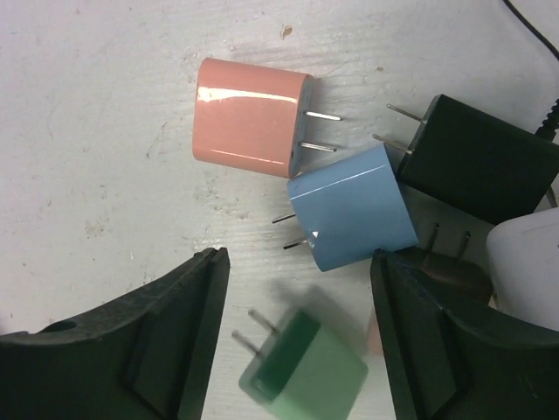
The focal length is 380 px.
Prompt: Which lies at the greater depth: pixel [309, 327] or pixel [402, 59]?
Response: pixel [309, 327]

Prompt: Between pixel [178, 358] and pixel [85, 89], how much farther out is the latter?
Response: 3.9 inches

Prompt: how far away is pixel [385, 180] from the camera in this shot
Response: 5.5 inches

